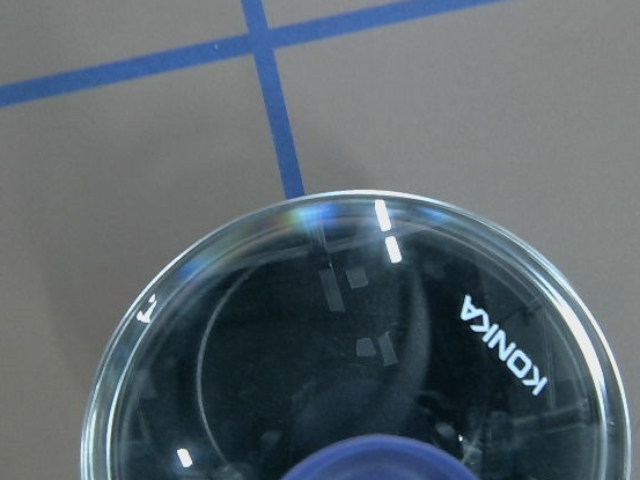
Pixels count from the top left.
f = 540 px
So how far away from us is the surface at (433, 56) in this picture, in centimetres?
Approx. 26.9 centimetres
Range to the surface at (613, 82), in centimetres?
Approx. 27.3 centimetres
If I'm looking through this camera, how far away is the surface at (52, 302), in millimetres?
Approx. 275 millimetres
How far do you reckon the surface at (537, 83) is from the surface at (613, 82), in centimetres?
Approx. 4.0 centimetres
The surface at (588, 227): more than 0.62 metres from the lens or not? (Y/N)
N
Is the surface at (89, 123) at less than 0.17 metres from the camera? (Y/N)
N
